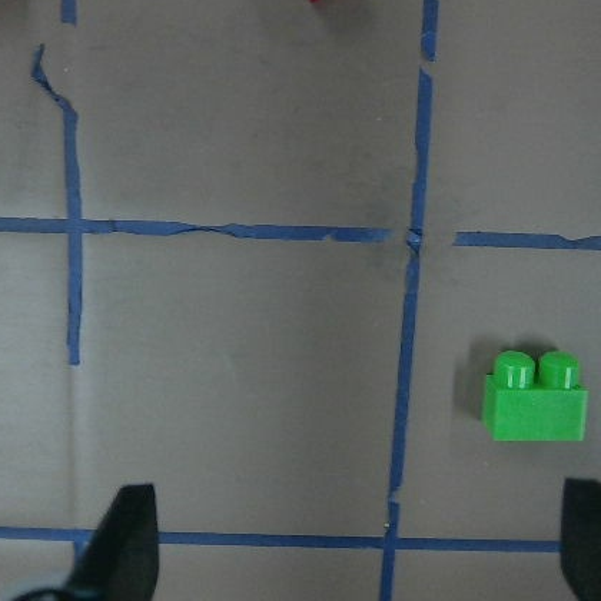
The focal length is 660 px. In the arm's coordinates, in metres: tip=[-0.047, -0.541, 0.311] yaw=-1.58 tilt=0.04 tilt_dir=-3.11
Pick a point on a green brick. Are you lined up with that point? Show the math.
Green brick: at (543, 407)
Going straight down, the gripper lands at: (324, 282)
Error right in the image ≈ 0.150 m
Error up in the image ≈ -0.086 m
Image right, in the arm's axes = (cos(yaw), sin(yaw)) = (cos(-1.58), sin(-1.58)) = (-0.009, -1.000)
Image up, in the arm's axes = (-sin(yaw), cos(yaw)) = (1.000, -0.009)
Move = error right × image right + error up × image up = 0.150 × (-0.009, -1.000) + (-0.086) × (1.000, -0.009) = (-0.087, -0.149) m
New position = tip + move = (-0.047, -0.541) + (-0.087, -0.149) = (-0.134, -0.690) m
Length of the move = √((-0.087)² + (-0.149)²) = 0.173 m
Lined up (within 0.02 m)? 0.173 ≥ 0.02, so no
